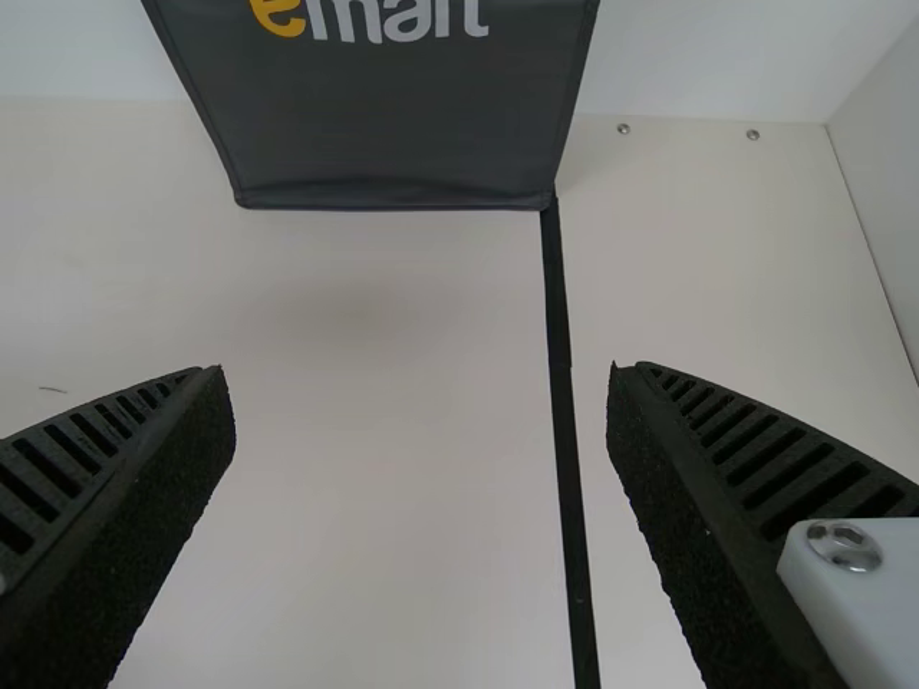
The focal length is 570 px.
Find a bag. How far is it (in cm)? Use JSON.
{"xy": [336, 104], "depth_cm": 41.4}
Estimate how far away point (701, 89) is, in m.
0.570
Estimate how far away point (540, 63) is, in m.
0.394
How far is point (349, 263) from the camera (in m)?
0.505
